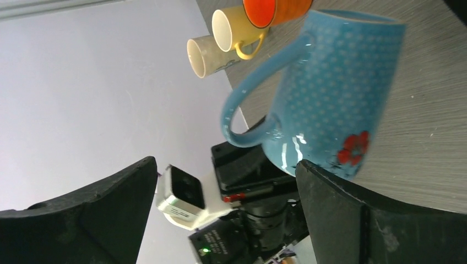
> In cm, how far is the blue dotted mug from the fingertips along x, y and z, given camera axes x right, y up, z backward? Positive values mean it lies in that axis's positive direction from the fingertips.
6.4, 6.0, 1.4
